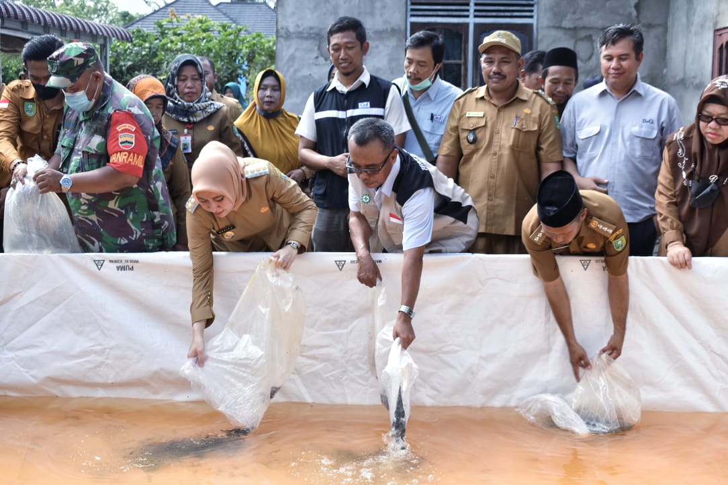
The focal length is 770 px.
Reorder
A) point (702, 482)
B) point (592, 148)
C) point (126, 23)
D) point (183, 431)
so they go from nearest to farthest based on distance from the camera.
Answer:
point (702, 482)
point (183, 431)
point (592, 148)
point (126, 23)

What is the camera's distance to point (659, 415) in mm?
4082

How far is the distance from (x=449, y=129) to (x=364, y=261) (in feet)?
3.84

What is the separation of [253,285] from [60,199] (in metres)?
1.42

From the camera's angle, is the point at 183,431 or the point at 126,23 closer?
the point at 183,431

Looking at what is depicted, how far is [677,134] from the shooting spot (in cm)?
418

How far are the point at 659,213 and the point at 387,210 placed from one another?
150 cm

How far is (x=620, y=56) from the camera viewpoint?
459 centimetres

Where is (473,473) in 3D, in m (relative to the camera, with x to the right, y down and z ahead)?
(0.48, 1.02, 3.40)

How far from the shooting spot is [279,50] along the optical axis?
30.9 feet

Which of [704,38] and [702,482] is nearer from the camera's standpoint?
[702,482]

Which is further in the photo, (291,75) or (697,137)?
(291,75)

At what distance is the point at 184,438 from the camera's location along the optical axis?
382 centimetres

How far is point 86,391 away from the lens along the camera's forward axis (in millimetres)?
4379

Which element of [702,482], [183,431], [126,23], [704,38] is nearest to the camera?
[702,482]

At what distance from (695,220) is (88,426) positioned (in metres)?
3.39

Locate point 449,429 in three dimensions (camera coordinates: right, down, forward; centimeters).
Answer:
(44, 95, 394)

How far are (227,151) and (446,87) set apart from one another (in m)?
1.92

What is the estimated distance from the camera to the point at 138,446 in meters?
3.71

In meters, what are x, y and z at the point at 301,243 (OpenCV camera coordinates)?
(-0.34, 0.00, 4.12)

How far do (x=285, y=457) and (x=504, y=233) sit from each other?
1903 mm

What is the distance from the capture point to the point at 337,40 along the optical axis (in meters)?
4.80

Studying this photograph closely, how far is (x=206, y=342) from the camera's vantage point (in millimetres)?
4309
